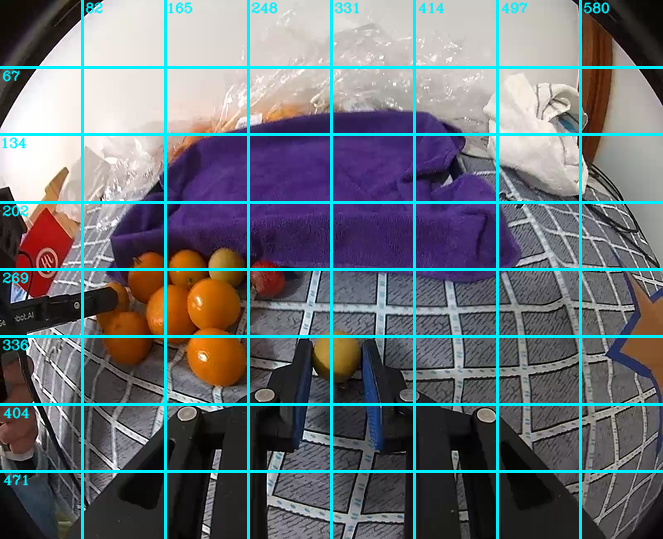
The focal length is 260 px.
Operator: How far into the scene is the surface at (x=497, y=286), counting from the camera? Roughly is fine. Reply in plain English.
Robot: The surface at (x=497, y=286) lies at roughly 14 centimeters from the camera.
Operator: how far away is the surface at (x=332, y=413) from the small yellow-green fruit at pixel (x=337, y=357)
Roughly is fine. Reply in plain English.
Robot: The vector from the small yellow-green fruit at pixel (x=337, y=357) to the surface at (x=332, y=413) has a length of 3 centimeters.
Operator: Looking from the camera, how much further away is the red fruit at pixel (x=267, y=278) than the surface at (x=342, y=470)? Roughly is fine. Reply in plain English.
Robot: The distance from the camera to the red fruit at pixel (x=267, y=278) exceeds that to the surface at (x=342, y=470) by 6 centimeters.
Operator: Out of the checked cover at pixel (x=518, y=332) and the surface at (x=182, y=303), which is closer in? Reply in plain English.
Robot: Of the checked cover at pixel (x=518, y=332) and the surface at (x=182, y=303), the one in front from the camera's view is the checked cover at pixel (x=518, y=332).
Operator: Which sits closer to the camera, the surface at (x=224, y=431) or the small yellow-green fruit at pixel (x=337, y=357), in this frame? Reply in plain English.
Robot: Comparing how far the surface at (x=224, y=431) and the small yellow-green fruit at pixel (x=337, y=357) are from the camera, the nearer is the surface at (x=224, y=431).
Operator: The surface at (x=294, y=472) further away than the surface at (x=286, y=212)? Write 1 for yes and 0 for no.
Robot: 0
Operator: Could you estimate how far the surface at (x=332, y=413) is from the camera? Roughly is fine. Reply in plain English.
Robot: The depth of the surface at (x=332, y=413) is 11 centimeters.
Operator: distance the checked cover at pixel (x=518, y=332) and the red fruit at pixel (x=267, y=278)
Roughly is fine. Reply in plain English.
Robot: From the checked cover at pixel (x=518, y=332) to the red fruit at pixel (x=267, y=278) it is 15 centimeters.
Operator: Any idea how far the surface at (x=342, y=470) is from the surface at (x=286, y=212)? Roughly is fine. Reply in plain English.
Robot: The segment joining the surface at (x=342, y=470) and the surface at (x=286, y=212) has a length of 19 centimeters.
